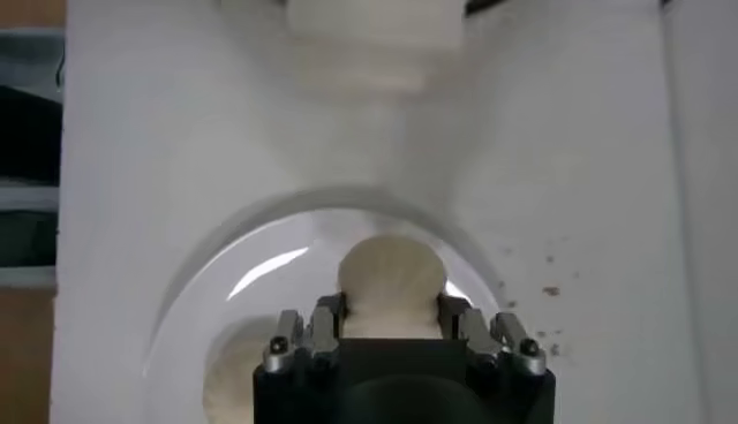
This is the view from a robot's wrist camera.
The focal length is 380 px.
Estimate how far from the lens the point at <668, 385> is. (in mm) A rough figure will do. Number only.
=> 406
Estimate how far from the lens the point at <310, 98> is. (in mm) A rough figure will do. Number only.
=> 390
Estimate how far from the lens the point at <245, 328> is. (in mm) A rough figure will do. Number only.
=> 357
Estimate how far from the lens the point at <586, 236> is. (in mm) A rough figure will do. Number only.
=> 415
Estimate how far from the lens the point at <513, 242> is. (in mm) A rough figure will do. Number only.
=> 404
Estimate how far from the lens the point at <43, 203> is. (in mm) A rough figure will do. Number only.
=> 761
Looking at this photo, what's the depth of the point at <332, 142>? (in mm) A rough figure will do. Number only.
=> 389
